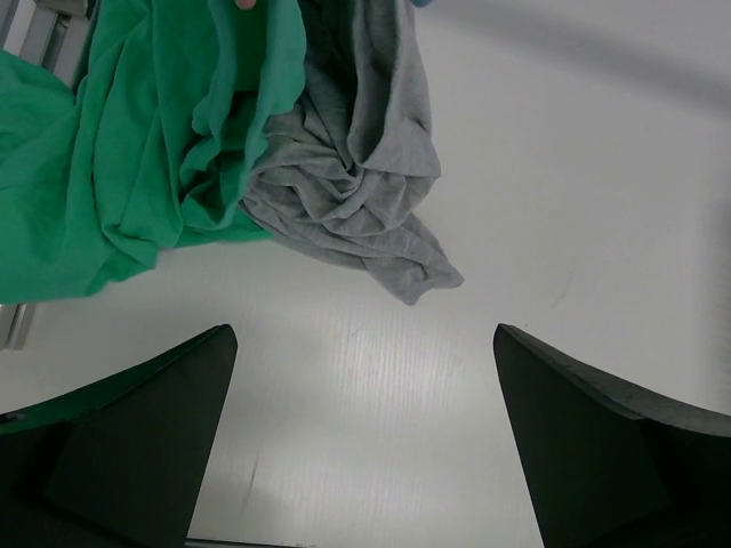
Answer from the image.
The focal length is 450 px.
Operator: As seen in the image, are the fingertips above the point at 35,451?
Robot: yes
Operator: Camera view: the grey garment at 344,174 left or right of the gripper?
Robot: left
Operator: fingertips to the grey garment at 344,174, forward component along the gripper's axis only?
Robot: roughly 0.165 m
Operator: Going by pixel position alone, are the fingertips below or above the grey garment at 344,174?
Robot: below
